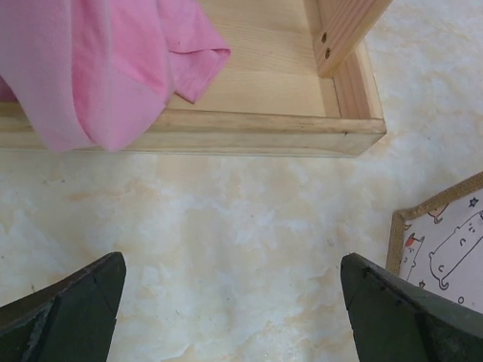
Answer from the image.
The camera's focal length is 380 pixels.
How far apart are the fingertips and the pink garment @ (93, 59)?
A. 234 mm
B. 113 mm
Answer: B
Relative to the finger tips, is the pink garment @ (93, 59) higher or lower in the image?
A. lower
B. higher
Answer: B
